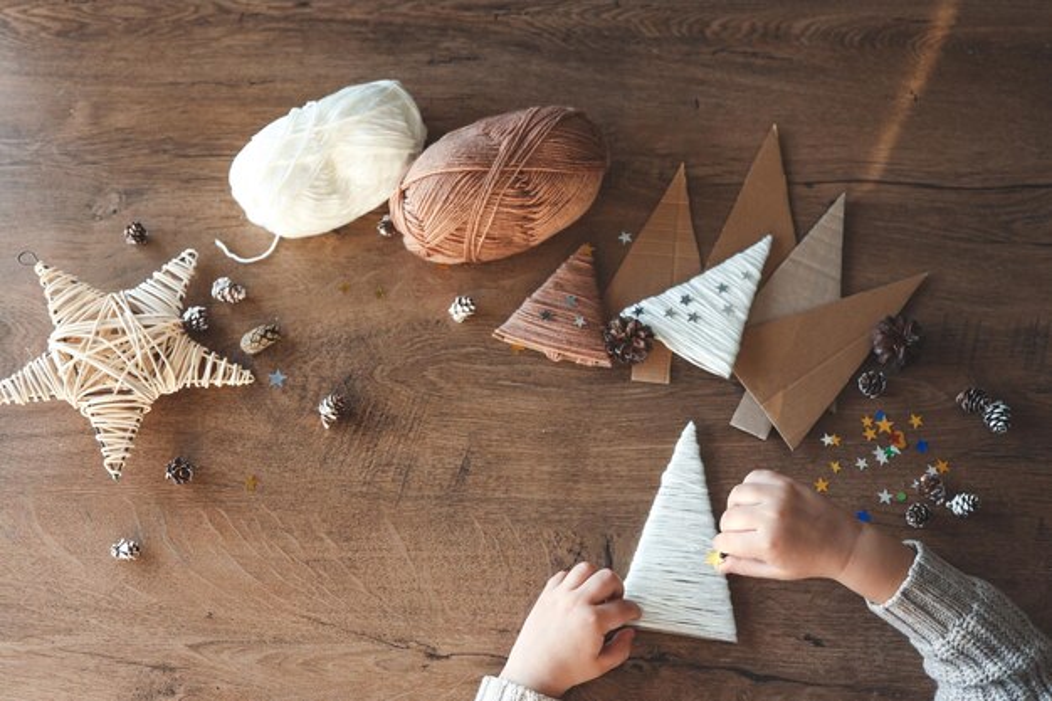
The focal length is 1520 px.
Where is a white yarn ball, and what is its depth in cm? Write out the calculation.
Position in the image: (328, 160)
Opposite edges: (242, 207), (417, 110)
Apparent span = √((417 − 242)² + (207 − 110)²) = 200 px
Real span ≈ 12.3 cm
Depth = focal length × real span ÷ apparent span = 1520 × 12.3 ÷ 200 = 93.5 cm
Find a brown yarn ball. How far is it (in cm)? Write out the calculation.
Position in the image: (499, 185)
Opposite edges: (399, 229), (604, 142)
Apparent span = √((604 − 399)² + (229 − 142)²) = 223 px
Real span ≈ 13.5 cm
Depth = focal length × real span ÷ apparent span = 1520 × 13.5 ÷ 223 = 92.0 cm
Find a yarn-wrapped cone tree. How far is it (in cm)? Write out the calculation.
Position in the image: (562, 316)
Opposite edges: (541, 352), (590, 246)
Apparent span = √((590 − 541)² + (352 − 246)²) = 117 px
Real span ≈ 7.2 cm
Depth = focal length × real span ÷ apparent span = 1520 × 7.2 ÷ 117 = 93.5 cm
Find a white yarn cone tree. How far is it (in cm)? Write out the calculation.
Position in the image: (679, 555)
Opposite edges: (683, 632), (686, 427)
Apparent span = √((686 − 683)² + (632 − 427)²) = 205 px
Real span ≈ 12.4 cm
Depth = focal length × real span ÷ apparent span = 1520 × 12.4 ÷ 205 = 91.9 cm
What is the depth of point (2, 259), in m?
0.989
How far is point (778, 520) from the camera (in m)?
0.853
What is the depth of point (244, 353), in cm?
96.9
